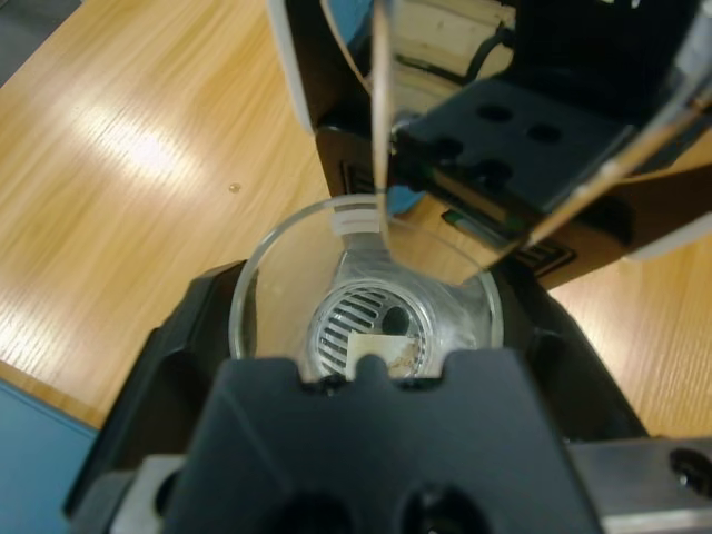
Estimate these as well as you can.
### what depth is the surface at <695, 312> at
~8 in.

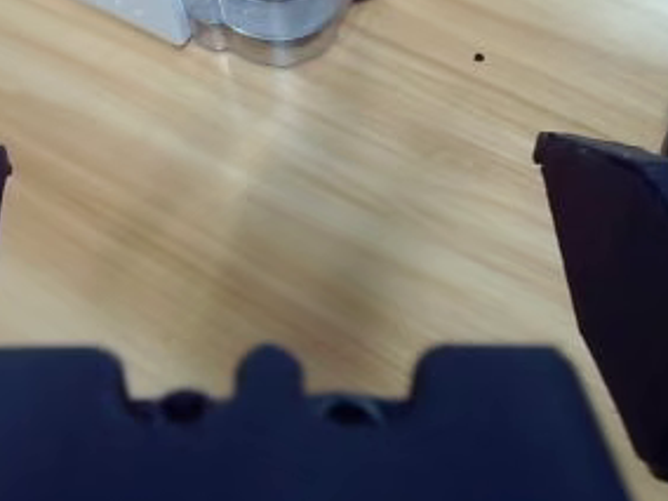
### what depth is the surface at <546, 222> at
~13 in.

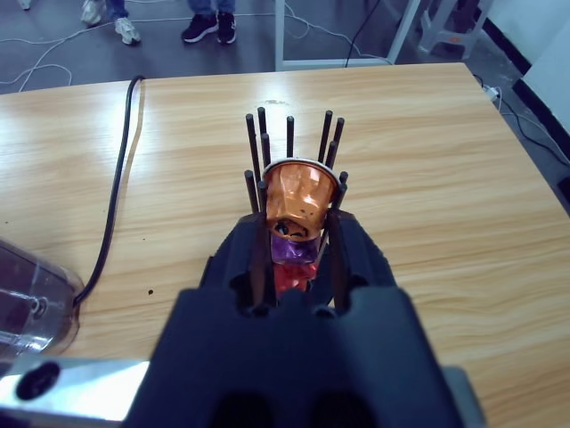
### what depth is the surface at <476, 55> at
~72 in.

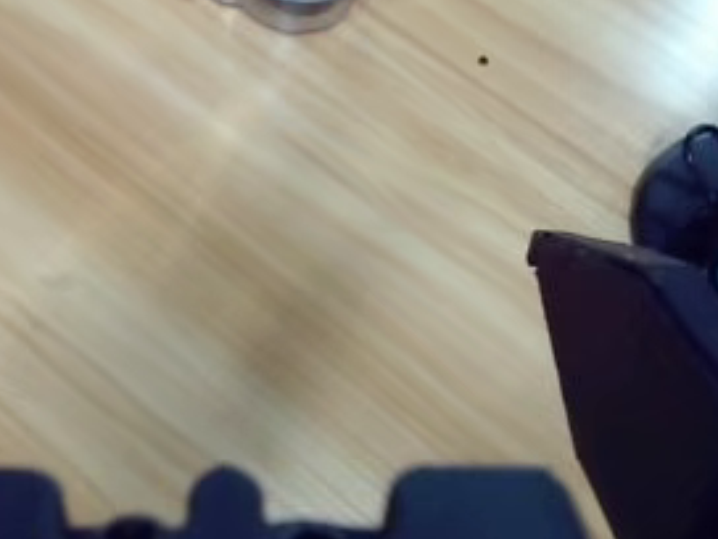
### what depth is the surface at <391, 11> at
~16 in.

